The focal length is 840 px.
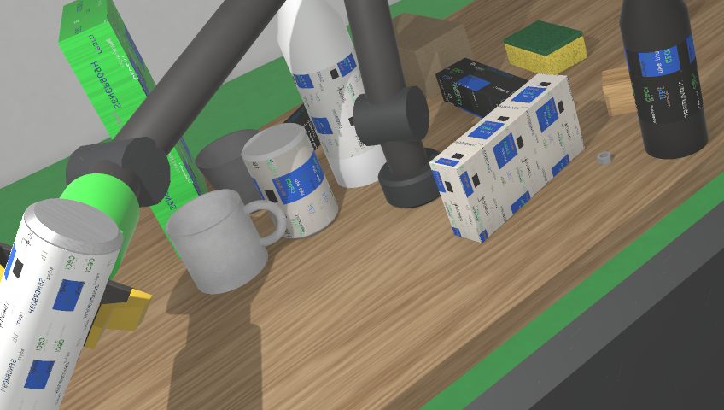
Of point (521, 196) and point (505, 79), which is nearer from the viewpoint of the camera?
point (521, 196)

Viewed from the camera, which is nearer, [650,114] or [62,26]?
[650,114]

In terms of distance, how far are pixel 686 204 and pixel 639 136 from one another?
1.518 m

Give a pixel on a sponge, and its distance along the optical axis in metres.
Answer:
(545,48), 1.033 metres

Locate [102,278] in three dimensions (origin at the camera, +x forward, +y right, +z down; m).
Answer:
(0.456, -0.140, 0.039)

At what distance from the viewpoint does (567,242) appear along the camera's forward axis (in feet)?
2.503

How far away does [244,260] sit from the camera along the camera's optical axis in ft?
2.901

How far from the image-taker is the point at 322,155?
1.086 meters

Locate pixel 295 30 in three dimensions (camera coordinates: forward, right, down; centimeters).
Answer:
(89.1, -7.0, -18.4)

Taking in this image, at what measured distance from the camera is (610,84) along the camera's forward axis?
90.1 centimetres

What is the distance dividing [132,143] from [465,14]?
79.5cm

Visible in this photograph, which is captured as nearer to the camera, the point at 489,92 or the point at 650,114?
the point at 650,114

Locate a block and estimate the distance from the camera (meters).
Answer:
[618, 91], 0.902 meters

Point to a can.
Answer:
[291,178]

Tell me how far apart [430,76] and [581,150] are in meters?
0.286

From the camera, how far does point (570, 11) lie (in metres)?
1.199

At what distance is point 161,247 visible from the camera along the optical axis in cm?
102.8

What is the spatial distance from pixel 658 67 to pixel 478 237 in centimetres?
22.5

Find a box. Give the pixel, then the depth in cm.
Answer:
[508,156], 80.6 cm

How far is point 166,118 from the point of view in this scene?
0.693 meters

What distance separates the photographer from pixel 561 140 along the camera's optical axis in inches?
33.64
